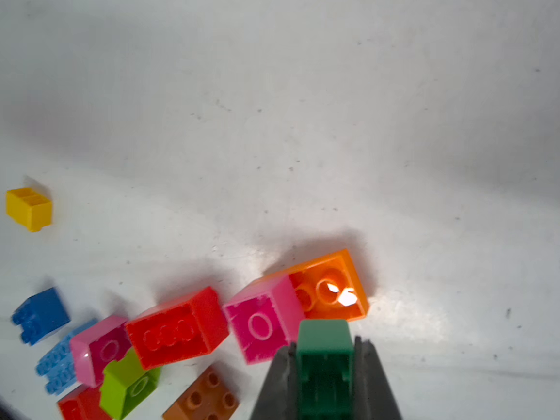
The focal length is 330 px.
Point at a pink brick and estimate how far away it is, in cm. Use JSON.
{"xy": [264, 311], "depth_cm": 16.1}
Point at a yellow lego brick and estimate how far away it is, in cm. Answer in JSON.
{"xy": [28, 206], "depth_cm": 24.6}
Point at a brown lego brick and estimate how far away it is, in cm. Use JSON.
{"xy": [196, 418], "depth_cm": 19.6}
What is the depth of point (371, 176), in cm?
16.3
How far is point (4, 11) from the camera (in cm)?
24.6
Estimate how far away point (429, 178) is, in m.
0.153
